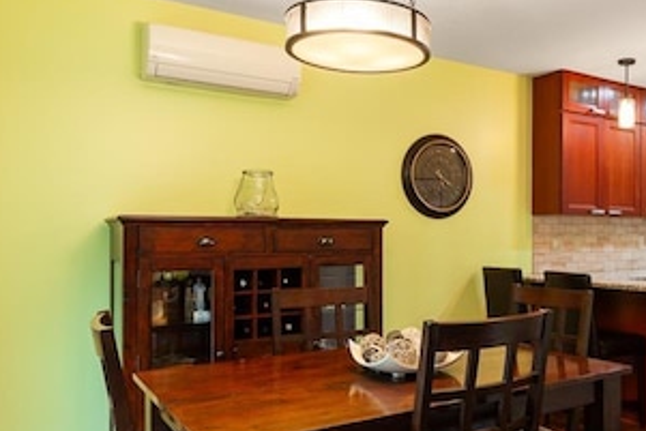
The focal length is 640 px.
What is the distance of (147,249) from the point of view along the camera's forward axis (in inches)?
124

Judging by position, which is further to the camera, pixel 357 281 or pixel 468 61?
pixel 468 61

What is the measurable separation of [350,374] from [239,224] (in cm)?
134

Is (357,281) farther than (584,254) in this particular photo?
No

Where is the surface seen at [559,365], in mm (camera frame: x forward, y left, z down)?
(2111, -823, 528)

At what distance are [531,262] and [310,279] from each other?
2.16 meters

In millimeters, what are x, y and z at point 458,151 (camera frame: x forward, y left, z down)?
(4502, -976, -462)

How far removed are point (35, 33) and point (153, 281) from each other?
1.33 metres

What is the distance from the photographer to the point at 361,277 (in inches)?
143

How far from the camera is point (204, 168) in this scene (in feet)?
12.3

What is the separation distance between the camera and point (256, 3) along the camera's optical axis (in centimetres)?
365

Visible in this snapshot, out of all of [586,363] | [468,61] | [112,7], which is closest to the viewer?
[586,363]

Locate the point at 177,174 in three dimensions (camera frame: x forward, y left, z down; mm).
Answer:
(3703, 742, -215)

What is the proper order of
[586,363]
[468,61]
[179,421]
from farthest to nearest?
[468,61] > [586,363] > [179,421]

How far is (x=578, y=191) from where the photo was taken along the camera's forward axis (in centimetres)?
456

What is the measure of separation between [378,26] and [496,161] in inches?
120

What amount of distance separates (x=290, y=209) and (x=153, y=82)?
1.00 meters

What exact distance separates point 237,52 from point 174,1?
412 millimetres

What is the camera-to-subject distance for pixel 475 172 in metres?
4.60

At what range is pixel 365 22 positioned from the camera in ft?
6.19

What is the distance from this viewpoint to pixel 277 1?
3.59m

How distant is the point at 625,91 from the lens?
4795 mm
